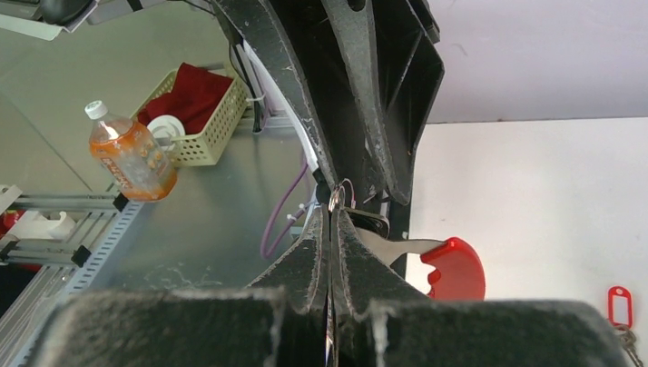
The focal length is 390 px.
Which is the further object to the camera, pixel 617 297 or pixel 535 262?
pixel 535 262

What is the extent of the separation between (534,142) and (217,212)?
55.6 centimetres

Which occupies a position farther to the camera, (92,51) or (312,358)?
(92,51)

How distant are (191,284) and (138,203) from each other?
0.801 feet

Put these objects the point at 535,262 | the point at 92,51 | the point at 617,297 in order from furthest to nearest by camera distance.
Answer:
the point at 92,51, the point at 535,262, the point at 617,297

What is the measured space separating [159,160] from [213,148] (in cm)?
10.3

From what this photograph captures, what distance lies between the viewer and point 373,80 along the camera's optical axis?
148 millimetres

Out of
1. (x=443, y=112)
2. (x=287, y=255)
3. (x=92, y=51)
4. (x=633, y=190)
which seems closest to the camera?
(x=287, y=255)

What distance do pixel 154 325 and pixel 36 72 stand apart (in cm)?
155.0

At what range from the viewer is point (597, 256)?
490mm

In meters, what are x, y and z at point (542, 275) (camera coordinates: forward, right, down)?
(0.489, 0.276, 0.116)

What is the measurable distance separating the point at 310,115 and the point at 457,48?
0.612 m

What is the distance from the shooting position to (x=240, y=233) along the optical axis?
64.3cm

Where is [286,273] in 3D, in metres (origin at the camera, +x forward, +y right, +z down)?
(0.086, -0.008, 0.020)

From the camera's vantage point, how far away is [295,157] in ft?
2.460

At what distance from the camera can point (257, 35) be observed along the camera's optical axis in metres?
0.166

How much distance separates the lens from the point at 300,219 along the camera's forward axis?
2.089 feet

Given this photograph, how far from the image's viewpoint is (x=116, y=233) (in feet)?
2.315

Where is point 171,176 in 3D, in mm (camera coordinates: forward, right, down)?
(740, -287, -13)

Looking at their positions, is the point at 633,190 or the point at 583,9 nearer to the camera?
the point at 633,190

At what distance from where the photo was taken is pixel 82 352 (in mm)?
31

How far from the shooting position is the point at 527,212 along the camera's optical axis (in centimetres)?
55.8

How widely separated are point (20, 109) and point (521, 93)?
1561 millimetres
